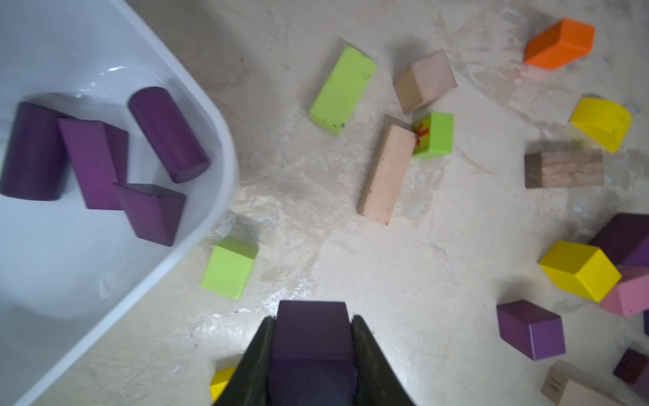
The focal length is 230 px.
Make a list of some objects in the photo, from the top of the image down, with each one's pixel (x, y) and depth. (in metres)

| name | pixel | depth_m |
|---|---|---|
| orange block | [568, 41] | 0.179 |
| brown wooden block | [425, 80] | 0.170 |
| green block | [338, 98] | 0.180 |
| purple cylinder | [165, 127] | 0.154 |
| green block | [434, 132] | 0.172 |
| brown wooden block | [575, 168] | 0.196 |
| brown wooden block | [378, 202] | 0.183 |
| green block | [231, 263] | 0.159 |

